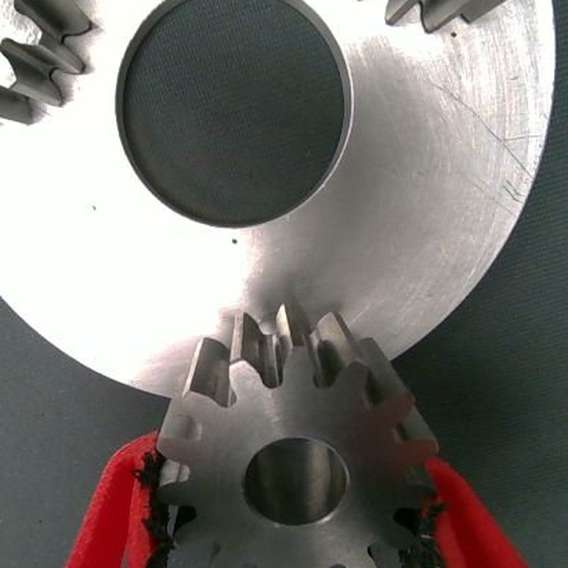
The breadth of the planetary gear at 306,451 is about 1.5 in.
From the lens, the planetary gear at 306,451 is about 3.4 in away.
